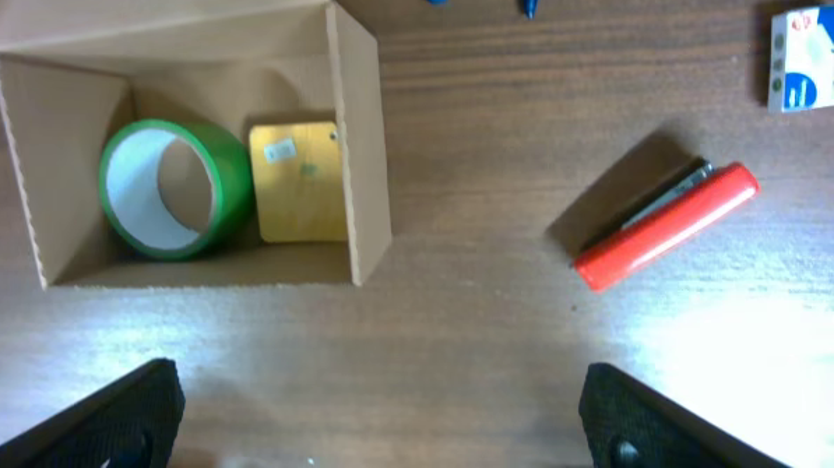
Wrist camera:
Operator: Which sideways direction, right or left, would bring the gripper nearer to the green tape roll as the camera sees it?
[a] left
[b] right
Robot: [a] left
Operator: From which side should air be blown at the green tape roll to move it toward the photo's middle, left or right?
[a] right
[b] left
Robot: [b] left
